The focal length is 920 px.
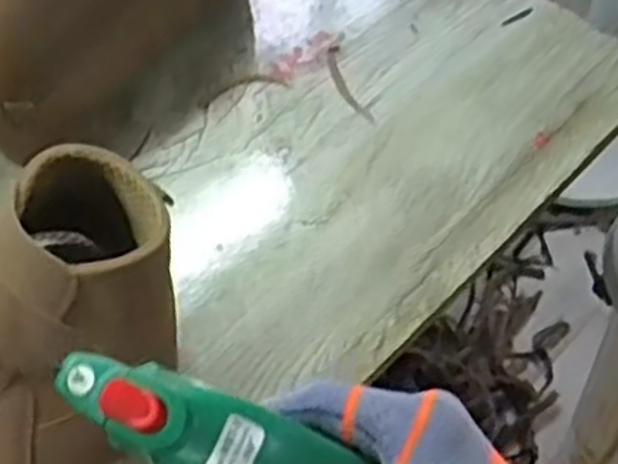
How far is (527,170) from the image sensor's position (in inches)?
25.75

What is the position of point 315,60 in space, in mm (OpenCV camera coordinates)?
(5, -133, 719)

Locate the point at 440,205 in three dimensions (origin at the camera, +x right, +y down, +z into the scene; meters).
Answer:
(0.090, -0.018, 0.634)

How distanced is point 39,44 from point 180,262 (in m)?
0.165

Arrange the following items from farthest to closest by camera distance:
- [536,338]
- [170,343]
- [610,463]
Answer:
1. [536,338]
2. [610,463]
3. [170,343]

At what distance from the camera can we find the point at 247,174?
0.648 metres

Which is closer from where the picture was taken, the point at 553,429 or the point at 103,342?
the point at 103,342

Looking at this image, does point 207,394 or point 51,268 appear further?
point 51,268

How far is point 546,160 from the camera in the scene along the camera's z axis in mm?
658

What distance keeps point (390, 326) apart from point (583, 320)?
0.688 m

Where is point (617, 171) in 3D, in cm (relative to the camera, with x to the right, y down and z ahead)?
(38.8, -7.6, 117.3)

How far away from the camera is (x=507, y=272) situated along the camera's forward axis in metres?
1.244

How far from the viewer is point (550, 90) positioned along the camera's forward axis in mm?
701

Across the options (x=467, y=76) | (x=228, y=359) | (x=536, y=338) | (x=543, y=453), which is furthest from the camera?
(x=536, y=338)

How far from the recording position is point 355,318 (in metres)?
0.576

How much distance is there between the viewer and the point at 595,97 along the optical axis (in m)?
0.700

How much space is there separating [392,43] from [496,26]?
3.44 inches

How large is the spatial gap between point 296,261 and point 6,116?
207mm

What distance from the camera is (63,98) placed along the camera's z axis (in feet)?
2.000

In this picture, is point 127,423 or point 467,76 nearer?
point 127,423

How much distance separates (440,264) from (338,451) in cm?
26.4

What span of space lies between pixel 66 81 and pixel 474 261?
29.3cm

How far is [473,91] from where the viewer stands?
0.696m
